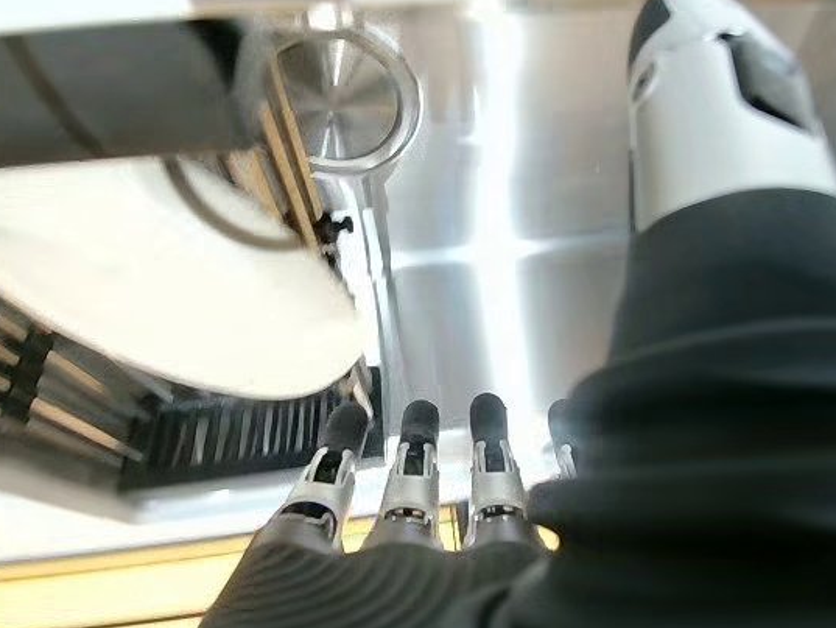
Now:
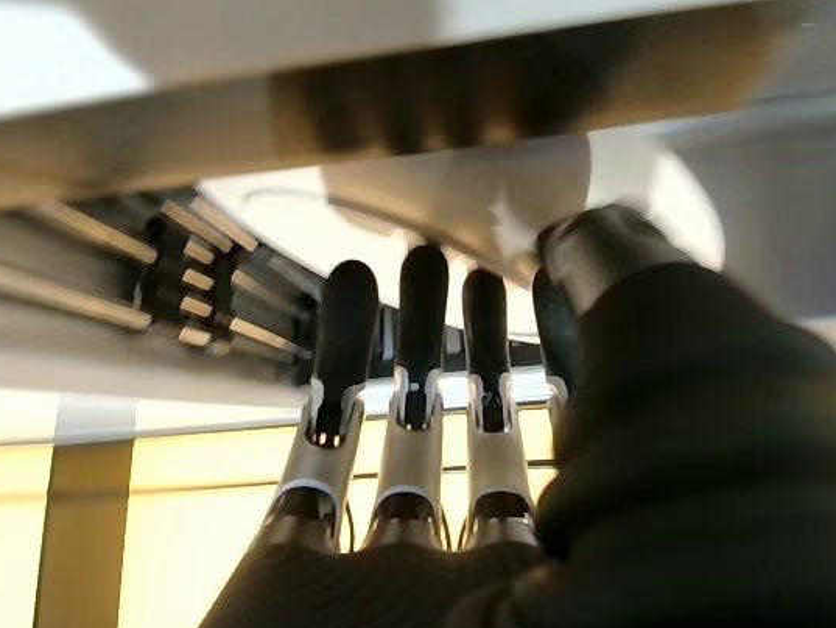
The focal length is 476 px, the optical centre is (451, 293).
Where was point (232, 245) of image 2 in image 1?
[51, 327]
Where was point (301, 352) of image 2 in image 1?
[132, 455]
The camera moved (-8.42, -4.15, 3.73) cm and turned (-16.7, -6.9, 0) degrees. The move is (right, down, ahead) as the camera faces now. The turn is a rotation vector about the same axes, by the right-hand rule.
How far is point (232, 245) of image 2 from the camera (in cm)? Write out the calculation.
Same point in image 1: (51, 327)
Lens distortion: small
With the camera's turn undone = (51, 327) rotated by (16.7, 6.9, 0) degrees = (133, 189)
Parallax in x = 133 - 232 = -99 px
Pixels from centre = 133 - 451 = -318 px
Depth = (focal length · move right - pixels from centre · move ahead) / parallax = (476 · (-8.42) - (-318) · 3.73) / (-99) = (-4007.92 - (-1186.14)) / (-99) = -2821.78 / (-99) = 28.5 cm
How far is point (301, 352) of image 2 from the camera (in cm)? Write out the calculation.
Same point in image 1: (132, 455)
Lens distortion: small
With the camera's turn undone = (132, 455) rotated by (16.7, 6.9, 0) degrees = (223, 305)
Parallax in x = 223 - 301 = -78 px
Pixels from centre = 223 - 451 = -228 px
Depth = (focal length · move right - pixels from centre · move ahead) / parallax = (476 · (-8.42) - (-228) · 3.73) / (-78) = (-4007.92 - (-850.44)) / (-78) = -3157.48 / (-78) = 40.5 cm
